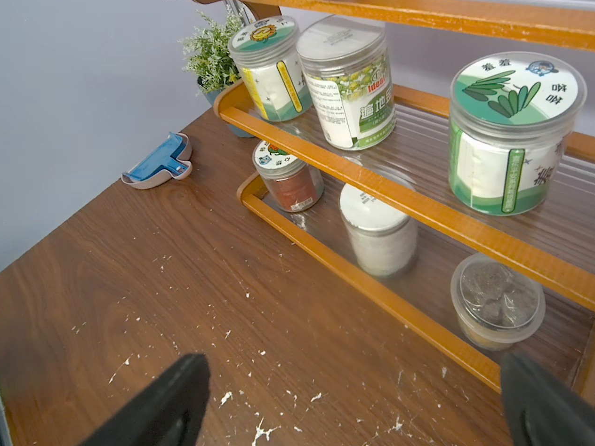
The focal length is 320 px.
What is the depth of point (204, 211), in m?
0.57
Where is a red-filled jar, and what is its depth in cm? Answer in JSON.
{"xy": [293, 181], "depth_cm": 45.0}
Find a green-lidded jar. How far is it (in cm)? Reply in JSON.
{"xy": [519, 92], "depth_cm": 21.1}
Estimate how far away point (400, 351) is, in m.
0.36
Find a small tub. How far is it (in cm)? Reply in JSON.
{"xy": [497, 298], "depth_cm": 29.6}
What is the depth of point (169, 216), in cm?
58.1
